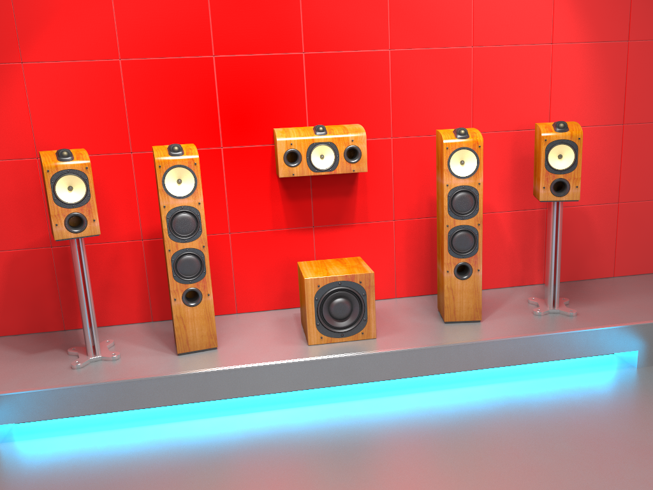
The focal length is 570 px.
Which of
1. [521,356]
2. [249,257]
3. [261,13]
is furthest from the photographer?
[249,257]

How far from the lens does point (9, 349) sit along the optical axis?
306 centimetres

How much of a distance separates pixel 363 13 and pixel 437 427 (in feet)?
7.35

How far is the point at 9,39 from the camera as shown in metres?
2.95

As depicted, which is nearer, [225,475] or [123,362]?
[225,475]

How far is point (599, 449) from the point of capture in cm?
233

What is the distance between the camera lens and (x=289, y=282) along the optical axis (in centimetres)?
346

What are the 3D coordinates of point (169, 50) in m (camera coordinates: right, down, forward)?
(-0.85, -1.06, 3.08)

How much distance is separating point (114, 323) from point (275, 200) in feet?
3.92

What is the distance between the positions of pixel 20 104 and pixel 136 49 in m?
0.68

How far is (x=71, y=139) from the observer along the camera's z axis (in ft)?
10.2

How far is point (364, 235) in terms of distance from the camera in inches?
136

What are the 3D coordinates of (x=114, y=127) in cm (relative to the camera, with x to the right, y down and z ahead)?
(-117, -65, 312)

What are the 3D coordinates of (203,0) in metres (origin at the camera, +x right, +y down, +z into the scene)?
(-0.67, -1.32, 3.05)

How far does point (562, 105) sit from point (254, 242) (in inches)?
81.3

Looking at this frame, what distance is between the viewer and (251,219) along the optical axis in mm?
3338

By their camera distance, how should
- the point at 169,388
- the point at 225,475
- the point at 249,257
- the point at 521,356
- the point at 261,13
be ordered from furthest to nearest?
1. the point at 249,257
2. the point at 261,13
3. the point at 521,356
4. the point at 169,388
5. the point at 225,475

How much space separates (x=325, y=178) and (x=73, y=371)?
1.70m

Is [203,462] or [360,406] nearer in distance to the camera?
[203,462]

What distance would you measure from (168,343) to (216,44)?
1.65 m

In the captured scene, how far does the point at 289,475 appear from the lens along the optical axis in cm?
226

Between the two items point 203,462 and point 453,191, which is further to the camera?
point 453,191

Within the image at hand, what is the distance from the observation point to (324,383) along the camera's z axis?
277 centimetres
